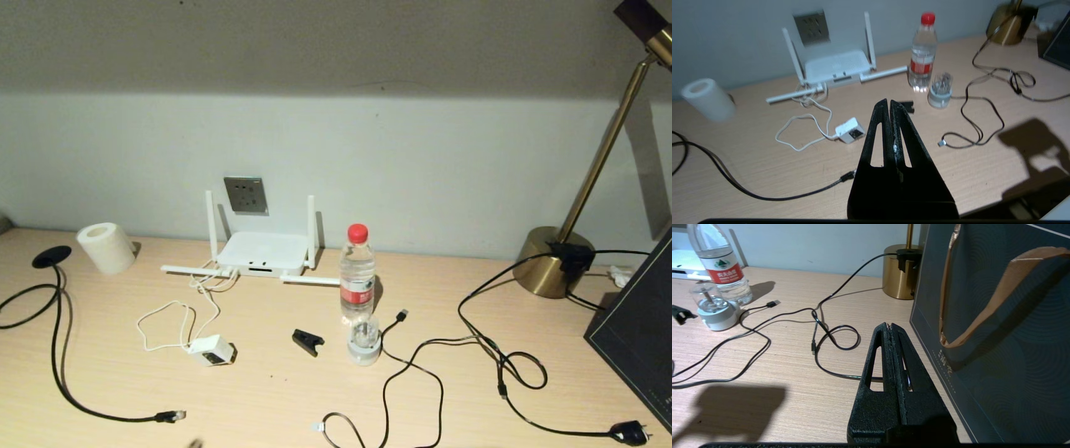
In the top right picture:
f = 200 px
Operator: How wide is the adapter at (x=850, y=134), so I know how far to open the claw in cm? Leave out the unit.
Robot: 6.1
